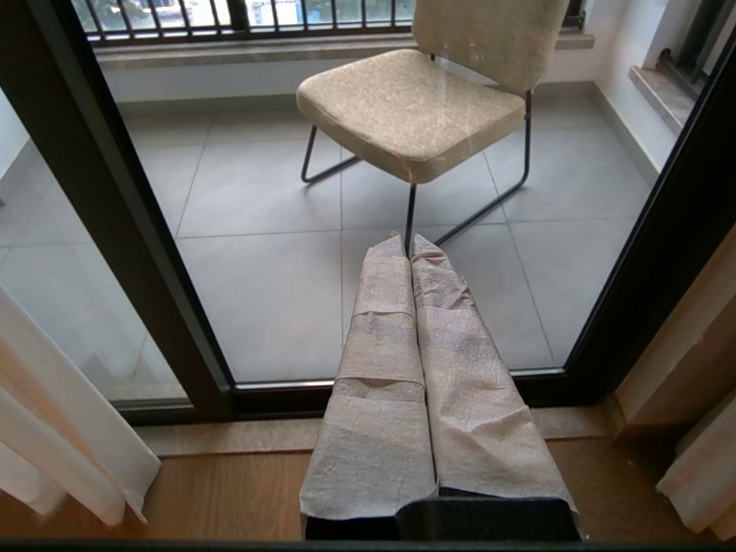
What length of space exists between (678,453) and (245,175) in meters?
1.43

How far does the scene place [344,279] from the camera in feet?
4.53

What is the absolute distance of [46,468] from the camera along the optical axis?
795mm

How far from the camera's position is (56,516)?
1033 millimetres

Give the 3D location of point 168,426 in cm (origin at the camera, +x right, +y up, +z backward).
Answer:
(-46.5, -35.4, -116.3)

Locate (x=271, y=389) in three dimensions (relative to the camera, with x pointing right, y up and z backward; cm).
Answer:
(-21.9, -26.3, -114.0)

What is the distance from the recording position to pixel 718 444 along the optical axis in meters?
0.81

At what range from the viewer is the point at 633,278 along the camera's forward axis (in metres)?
0.85

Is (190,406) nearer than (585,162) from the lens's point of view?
Yes

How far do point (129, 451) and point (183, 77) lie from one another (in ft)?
4.24

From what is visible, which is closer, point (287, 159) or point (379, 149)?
point (379, 149)

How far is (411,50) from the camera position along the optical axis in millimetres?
1535

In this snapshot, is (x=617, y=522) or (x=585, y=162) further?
(x=585, y=162)

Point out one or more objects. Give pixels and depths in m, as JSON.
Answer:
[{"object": "cream upholstered chair", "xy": [426, 99], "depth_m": 1.360}]

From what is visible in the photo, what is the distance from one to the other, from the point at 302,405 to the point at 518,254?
0.72m

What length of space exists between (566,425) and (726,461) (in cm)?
33.4

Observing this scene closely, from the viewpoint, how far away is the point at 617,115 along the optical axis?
5.418ft

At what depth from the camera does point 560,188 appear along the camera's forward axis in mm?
1595
